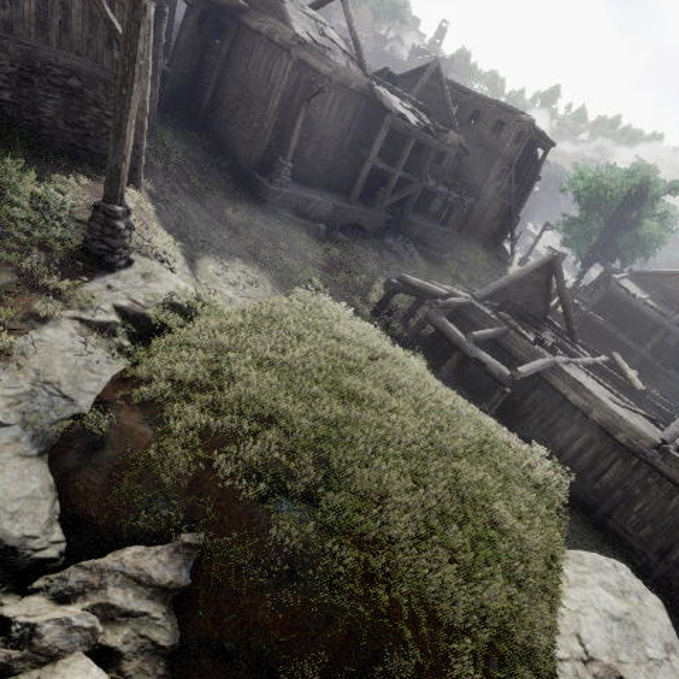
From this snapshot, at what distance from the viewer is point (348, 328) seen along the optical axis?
33.9 feet

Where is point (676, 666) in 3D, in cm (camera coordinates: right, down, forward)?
(790, 767, 930)

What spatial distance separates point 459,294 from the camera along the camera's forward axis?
2024 centimetres

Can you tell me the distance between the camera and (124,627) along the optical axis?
506 centimetres

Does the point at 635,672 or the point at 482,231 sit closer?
the point at 635,672

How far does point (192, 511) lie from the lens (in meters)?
6.17

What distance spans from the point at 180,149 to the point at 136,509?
18.5m

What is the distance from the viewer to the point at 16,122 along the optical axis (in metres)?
13.1

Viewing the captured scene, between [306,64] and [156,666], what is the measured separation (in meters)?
24.0

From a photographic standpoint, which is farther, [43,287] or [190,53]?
[190,53]

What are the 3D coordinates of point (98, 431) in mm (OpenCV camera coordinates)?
(-3356, 1329, 6617)

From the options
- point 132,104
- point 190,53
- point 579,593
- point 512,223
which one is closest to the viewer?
point 132,104

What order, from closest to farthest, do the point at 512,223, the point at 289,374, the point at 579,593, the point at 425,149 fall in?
the point at 289,374
the point at 579,593
the point at 425,149
the point at 512,223

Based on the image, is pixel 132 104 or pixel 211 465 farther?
pixel 132 104

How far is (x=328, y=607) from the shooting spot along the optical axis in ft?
18.8

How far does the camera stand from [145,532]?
595 centimetres

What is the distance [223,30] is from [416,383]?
2454 cm

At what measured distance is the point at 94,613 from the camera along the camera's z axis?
4966 mm

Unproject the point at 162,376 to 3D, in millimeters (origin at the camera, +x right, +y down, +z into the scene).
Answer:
(-2921, 655, 7845)

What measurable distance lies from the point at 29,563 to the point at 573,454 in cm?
1623

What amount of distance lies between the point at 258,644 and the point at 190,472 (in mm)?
2410

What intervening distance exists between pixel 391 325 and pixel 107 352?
1418 cm

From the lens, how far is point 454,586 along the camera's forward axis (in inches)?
242
